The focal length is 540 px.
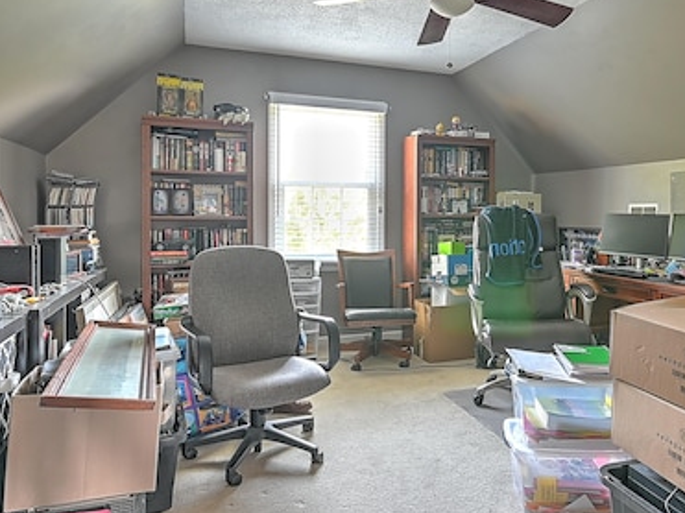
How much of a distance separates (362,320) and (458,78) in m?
2.54

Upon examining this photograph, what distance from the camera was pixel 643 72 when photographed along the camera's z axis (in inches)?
132

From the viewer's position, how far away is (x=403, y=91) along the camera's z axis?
195 inches

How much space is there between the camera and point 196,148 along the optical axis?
4.31 meters

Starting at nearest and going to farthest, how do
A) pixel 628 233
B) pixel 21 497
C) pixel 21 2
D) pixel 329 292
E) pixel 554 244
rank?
pixel 21 497 < pixel 21 2 < pixel 554 244 < pixel 628 233 < pixel 329 292

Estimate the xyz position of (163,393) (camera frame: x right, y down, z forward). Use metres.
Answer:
(-0.71, 0.55, 2.34)

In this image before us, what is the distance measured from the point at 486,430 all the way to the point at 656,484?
57.2 inches

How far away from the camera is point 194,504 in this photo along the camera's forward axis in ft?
7.78

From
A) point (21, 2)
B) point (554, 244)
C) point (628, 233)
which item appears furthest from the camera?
point (628, 233)

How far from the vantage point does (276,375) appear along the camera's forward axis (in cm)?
254

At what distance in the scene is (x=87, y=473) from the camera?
177cm

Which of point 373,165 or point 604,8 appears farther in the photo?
point 373,165

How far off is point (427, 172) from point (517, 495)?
10.2 ft

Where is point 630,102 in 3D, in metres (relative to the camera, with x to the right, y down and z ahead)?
(2.11, -1.13, 3.66)

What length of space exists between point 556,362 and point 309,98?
319 cm

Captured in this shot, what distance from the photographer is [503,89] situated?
4.62 metres

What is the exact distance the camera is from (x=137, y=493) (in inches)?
73.3

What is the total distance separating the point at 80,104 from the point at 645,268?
4.19 metres

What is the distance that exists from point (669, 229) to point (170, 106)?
3.83m

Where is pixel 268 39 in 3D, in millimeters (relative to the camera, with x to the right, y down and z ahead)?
(-558, -1699, 4191)

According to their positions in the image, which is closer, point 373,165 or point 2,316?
point 2,316

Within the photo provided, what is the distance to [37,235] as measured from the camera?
123 inches

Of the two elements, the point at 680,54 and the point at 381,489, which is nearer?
the point at 381,489
